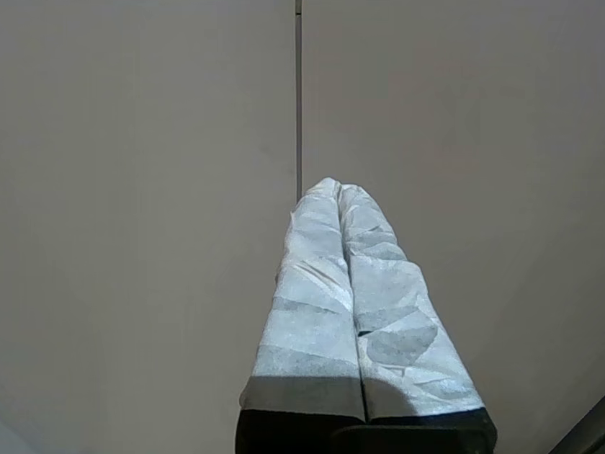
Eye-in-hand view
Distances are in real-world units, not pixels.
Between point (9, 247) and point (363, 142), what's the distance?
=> That's roughly 36.9 cm.
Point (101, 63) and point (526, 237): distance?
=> It comes to 41.0 cm.
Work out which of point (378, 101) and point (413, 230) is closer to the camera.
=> Point (378, 101), by the look of it.
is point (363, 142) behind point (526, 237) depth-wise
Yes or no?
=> no
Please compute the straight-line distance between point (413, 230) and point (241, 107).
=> 20.6 cm or so.
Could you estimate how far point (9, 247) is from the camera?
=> Approximately 46.7 cm.
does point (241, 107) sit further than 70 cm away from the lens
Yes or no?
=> no
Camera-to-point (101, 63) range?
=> Estimated at 33.4 cm.
